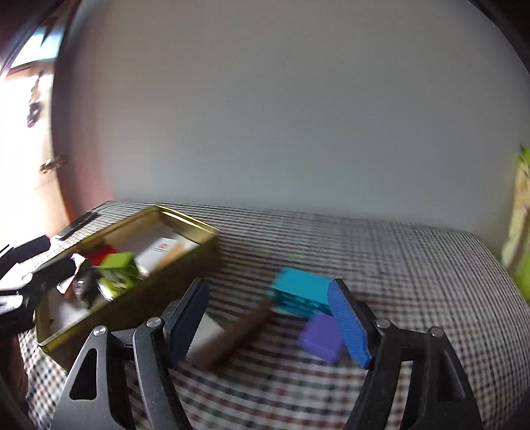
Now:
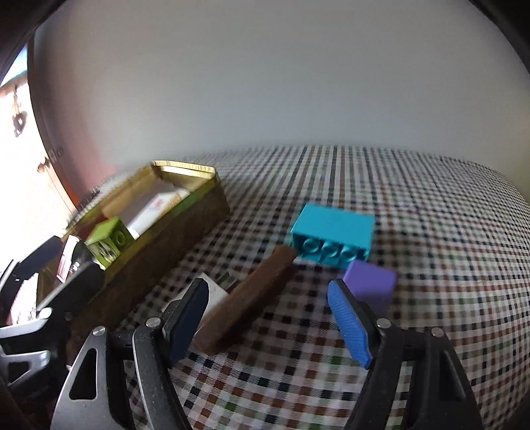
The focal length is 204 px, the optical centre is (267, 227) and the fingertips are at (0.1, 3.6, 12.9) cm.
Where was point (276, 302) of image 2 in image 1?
[257, 338]
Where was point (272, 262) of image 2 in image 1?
[256, 309]
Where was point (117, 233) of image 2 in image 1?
[130, 266]
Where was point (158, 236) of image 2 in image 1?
[162, 276]
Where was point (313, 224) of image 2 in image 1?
[291, 283]
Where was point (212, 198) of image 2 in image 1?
[210, 251]
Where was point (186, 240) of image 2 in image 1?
[186, 283]
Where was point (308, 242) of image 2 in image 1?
[285, 297]
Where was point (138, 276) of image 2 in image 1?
[144, 305]
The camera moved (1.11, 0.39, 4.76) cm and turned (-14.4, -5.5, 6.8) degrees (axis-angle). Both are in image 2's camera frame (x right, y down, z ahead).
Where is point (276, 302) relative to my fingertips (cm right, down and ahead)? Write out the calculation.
Match in image 1: (257, 338)
Lens distortion: too large to triangulate
Depth by eye ≈ 13.7 cm
Right of the camera ≈ 0.6 cm
Down from the camera ≈ 5.3 cm
Offset = (right, down, depth) - fingertips = (0.6, 5.3, 13.7) - (0.1, 3.6, 12.9) = (0.5, 1.7, 0.8) cm
Would the fingertips close on that exact spot? maybe
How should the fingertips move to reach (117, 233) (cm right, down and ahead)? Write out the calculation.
Match in image 1: (130, 266)
Lens distortion: too large to triangulate
Depth by eye ≈ 14.6 cm
Right of the camera ≈ -13.5 cm
Down from the camera ≈ 0.5 cm
Offset = (right, down, depth) - fingertips = (-13.5, 0.5, 14.6) - (0.1, 3.6, 12.9) = (-13.6, -3.1, 1.7) cm
Would the fingertips close on that exact spot? no
